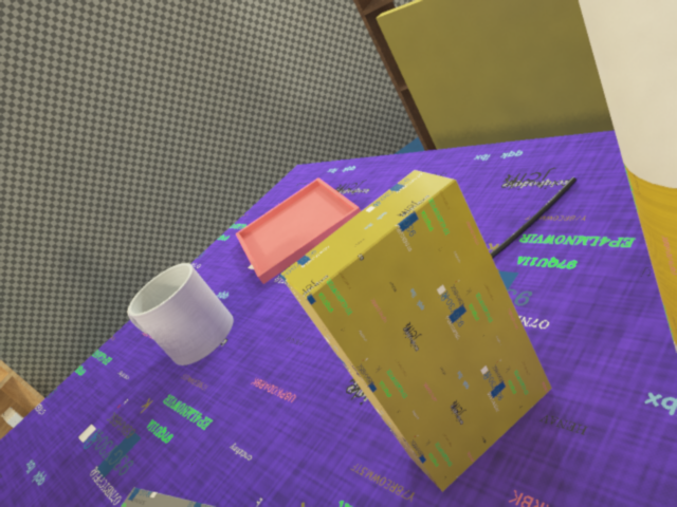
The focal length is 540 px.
- spatial distance the mug at pixel (182, 315) to the tray at pixel (294, 228): 223 mm
- viewer distance to the mug at pixel (182, 315): 578 mm
- distance the point at (470, 412) to the box at pixel (423, 323): 75 mm
- the box at pixel (423, 323) vs the tray at pixel (294, 228) nearer: the box
- viewer distance to the point at (383, 439): 389 mm
- the point at (271, 495) depth: 399 mm
- distance camera to the point at (532, 258): 462 mm
